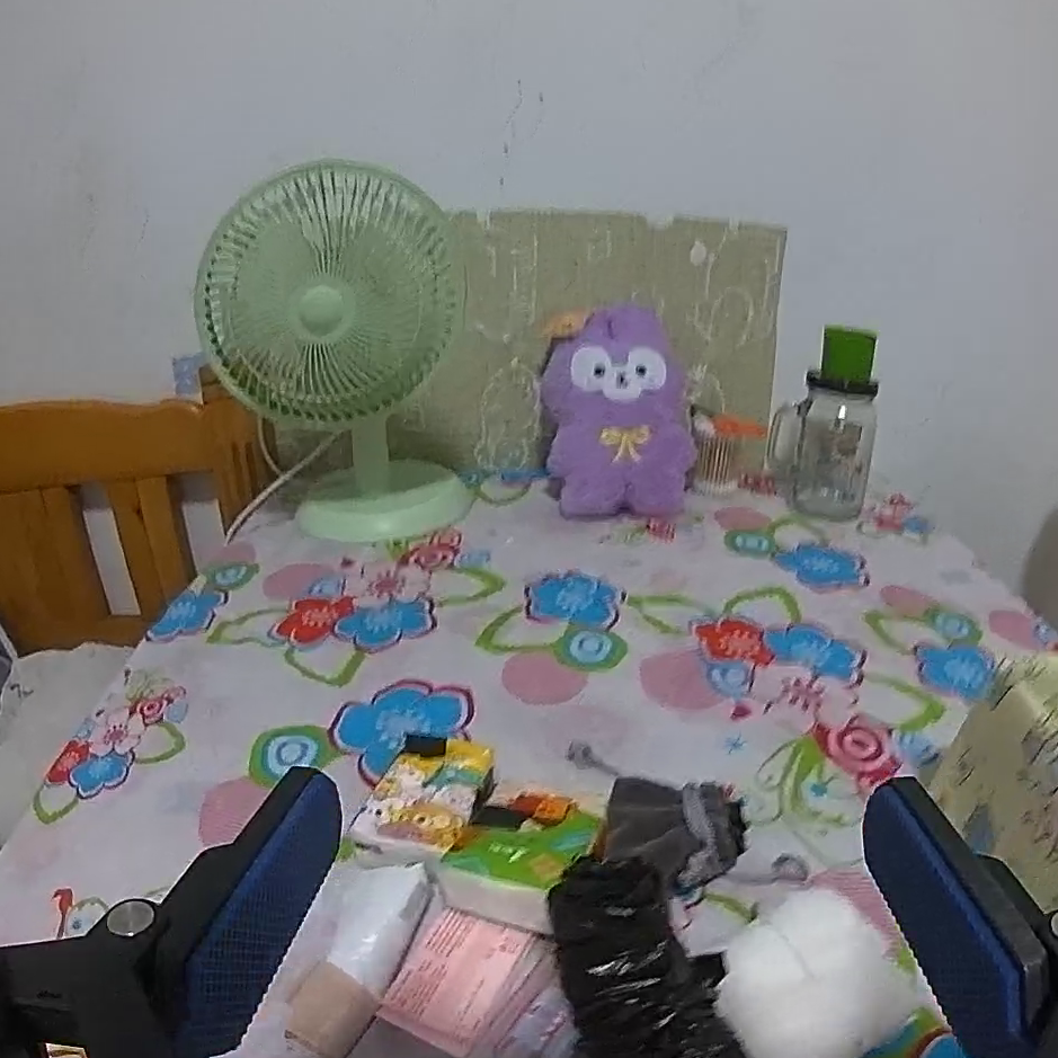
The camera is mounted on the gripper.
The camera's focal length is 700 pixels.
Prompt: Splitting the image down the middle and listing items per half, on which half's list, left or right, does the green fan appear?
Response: Left

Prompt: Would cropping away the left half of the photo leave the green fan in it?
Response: No

